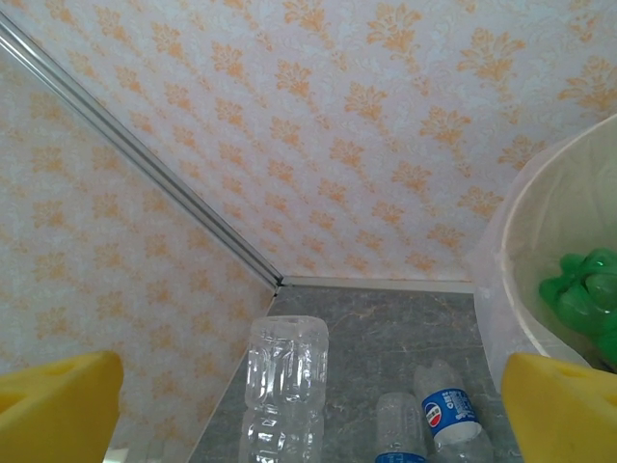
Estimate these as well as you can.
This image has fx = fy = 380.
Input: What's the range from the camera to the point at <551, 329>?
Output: Around 277 mm.
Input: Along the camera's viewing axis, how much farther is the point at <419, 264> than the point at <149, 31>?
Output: Around 162 mm.
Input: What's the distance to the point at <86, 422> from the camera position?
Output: Around 80 mm.
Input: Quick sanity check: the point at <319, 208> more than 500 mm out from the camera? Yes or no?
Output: Yes.
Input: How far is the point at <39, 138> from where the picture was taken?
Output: Around 644 mm.
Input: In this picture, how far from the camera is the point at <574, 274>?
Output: Around 275 mm.
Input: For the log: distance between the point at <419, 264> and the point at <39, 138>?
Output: Around 696 mm.
